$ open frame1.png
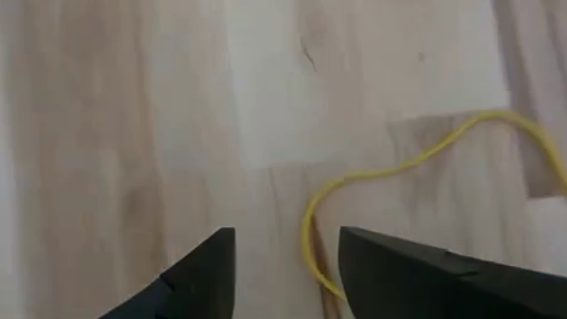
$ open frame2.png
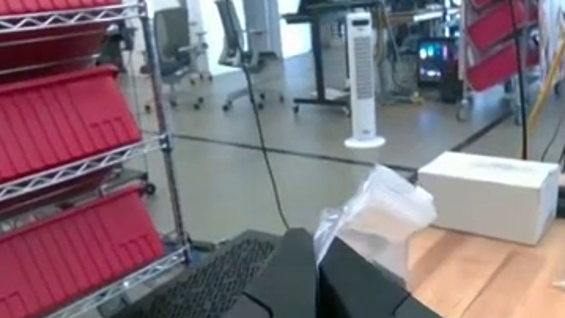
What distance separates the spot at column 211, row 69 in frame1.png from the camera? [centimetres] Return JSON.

{"value_cm": 13}

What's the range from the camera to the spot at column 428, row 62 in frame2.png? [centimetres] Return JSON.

{"value_cm": 429}

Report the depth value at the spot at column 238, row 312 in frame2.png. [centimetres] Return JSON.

{"value_cm": 7}

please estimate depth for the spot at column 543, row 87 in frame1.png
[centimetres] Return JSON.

{"value_cm": 14}

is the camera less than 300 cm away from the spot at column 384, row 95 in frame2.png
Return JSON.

{"value": false}

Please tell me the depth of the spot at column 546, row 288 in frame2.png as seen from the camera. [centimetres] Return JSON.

{"value_cm": 55}

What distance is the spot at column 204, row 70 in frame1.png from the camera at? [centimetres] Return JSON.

{"value_cm": 13}

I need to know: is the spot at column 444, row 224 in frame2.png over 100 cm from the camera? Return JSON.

{"value": false}

